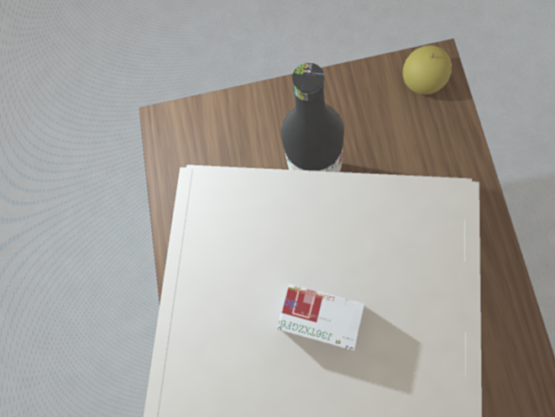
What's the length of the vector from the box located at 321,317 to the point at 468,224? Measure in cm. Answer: They're about 18.3 centimeters apart.
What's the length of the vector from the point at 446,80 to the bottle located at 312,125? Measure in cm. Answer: They're about 32.1 centimeters apart.
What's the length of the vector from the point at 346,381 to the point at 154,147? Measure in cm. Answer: They're about 51.0 centimeters apart.
